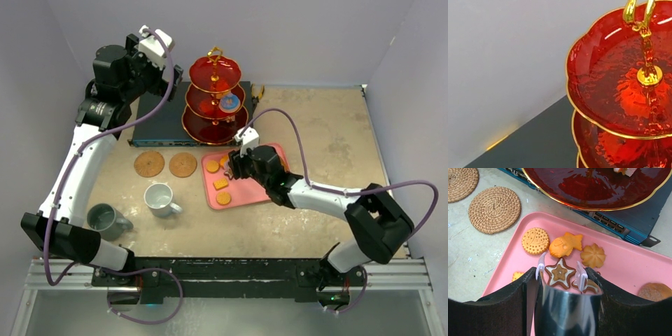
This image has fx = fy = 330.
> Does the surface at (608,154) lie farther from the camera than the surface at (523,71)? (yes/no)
no
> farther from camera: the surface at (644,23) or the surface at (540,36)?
the surface at (540,36)
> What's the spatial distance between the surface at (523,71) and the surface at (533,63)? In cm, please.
approximately 2.3 centimeters
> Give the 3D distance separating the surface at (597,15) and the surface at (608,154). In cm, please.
approximately 30.9 centimeters
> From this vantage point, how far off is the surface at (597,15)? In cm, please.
approximately 60.1 centimeters
